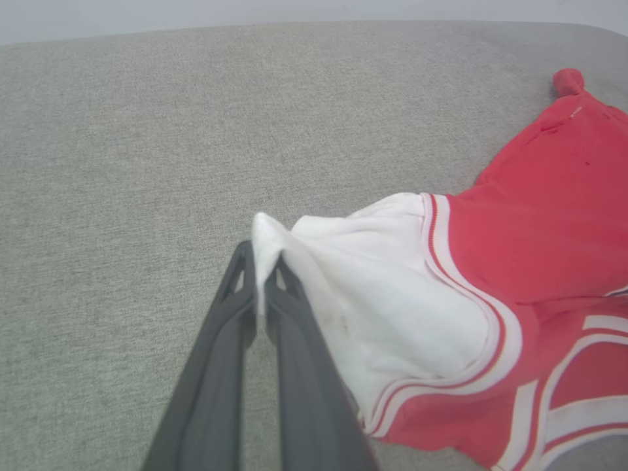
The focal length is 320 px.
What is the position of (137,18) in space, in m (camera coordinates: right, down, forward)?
(-0.293, -0.364, 0.484)

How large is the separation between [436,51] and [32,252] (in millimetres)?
410

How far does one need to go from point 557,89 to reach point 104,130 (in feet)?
1.386

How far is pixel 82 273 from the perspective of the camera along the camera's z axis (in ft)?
0.548

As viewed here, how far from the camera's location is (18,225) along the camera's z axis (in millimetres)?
175

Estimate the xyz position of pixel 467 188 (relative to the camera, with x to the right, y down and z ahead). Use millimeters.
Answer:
(109, -34, 240)

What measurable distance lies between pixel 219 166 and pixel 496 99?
0.264 m

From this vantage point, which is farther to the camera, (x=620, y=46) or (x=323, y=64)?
(x=620, y=46)

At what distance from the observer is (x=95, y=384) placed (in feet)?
0.472

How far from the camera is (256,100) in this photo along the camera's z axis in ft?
0.875

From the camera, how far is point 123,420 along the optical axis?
0.141 metres

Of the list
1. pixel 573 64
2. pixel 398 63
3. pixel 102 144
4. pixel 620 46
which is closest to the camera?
pixel 102 144

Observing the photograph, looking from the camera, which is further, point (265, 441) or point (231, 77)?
point (231, 77)

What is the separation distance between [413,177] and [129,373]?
8.47 inches

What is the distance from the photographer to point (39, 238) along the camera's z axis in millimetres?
173

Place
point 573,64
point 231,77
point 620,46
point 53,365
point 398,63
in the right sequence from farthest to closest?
point 620,46
point 573,64
point 398,63
point 231,77
point 53,365

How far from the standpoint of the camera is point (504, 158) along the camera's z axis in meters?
0.257

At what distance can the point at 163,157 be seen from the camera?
21.8 cm

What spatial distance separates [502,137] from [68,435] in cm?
35.1

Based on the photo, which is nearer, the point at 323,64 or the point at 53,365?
the point at 53,365

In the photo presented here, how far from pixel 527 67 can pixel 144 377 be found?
452 millimetres

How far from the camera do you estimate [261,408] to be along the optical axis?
15.2 centimetres

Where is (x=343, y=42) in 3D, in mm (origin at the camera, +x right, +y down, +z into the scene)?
(32, -211, 345)
